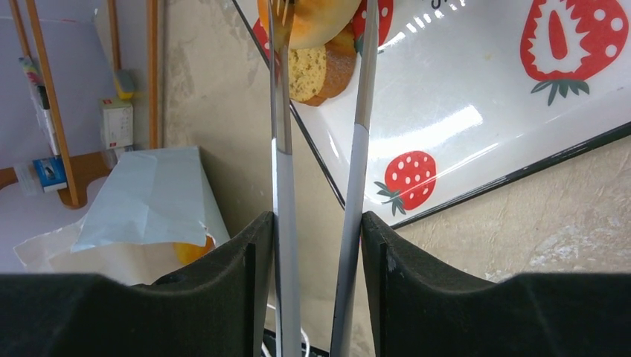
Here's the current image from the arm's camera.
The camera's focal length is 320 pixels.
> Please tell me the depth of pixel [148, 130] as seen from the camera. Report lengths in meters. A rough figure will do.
Roughly 0.66 m.
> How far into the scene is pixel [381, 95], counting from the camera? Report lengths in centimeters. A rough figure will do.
Roughly 26 cm.
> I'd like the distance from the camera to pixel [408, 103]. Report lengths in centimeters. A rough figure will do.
Roughly 25 cm.
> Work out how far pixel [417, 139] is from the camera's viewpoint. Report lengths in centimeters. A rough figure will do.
Roughly 25 cm.
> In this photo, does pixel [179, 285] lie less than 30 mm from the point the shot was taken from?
No.
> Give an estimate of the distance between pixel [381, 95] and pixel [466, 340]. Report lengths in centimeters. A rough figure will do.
Roughly 24 cm.
